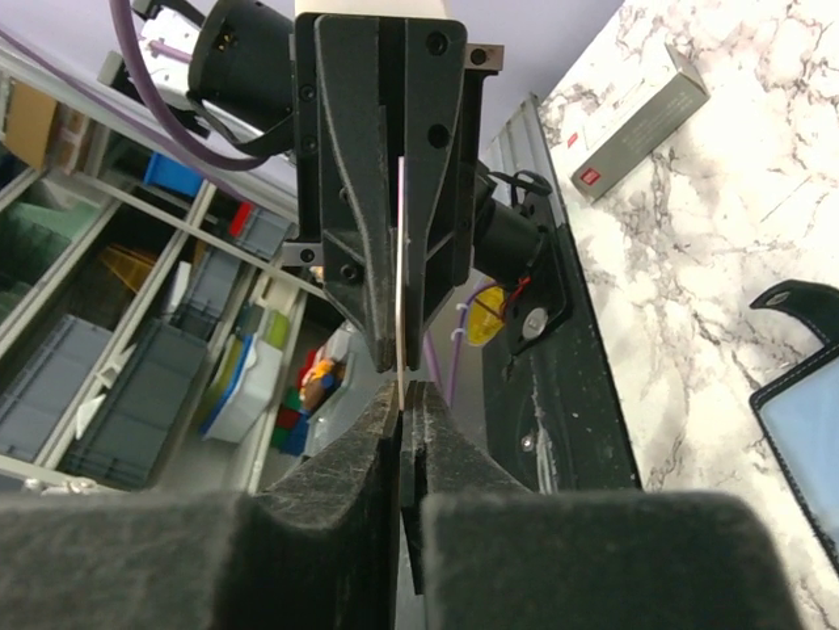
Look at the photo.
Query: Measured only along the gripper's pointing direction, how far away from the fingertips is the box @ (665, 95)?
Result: 30 cm
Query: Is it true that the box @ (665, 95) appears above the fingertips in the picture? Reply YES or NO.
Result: YES
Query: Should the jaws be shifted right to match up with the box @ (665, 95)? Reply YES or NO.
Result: YES
